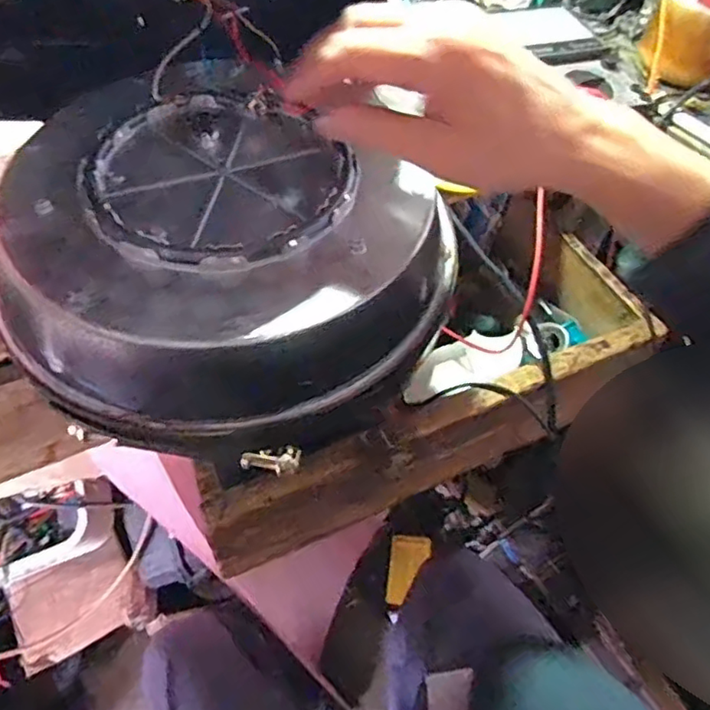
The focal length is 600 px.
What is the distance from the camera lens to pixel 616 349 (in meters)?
0.507

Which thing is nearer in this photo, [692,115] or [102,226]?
[102,226]

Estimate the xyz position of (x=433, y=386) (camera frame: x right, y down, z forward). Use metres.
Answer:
(0.070, 0.020, 0.566)

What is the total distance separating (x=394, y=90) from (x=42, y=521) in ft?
2.531

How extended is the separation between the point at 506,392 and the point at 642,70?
14.91 inches

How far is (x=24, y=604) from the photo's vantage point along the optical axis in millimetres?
872

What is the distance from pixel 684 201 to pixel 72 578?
90.0 centimetres

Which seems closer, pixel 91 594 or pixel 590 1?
pixel 590 1

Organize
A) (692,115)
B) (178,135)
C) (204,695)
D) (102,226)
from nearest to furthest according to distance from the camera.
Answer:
(102,226) → (178,135) → (692,115) → (204,695)

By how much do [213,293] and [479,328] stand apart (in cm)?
33.3

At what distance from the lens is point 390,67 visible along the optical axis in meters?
0.256

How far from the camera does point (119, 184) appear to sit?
0.342m

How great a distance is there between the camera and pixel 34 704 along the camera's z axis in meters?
0.969

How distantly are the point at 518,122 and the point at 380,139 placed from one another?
0.066 meters

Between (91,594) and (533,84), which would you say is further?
(91,594)

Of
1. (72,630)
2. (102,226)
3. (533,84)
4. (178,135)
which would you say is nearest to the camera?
(533,84)

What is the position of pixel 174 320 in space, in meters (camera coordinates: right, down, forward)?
(-0.087, -0.020, 0.291)

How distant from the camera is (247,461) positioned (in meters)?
0.361

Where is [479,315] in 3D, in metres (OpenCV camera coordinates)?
(0.116, -0.044, 0.575)

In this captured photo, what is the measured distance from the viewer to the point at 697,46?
537 mm

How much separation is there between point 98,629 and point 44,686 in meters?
0.159

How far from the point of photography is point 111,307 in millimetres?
292

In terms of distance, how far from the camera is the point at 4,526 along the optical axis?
814mm
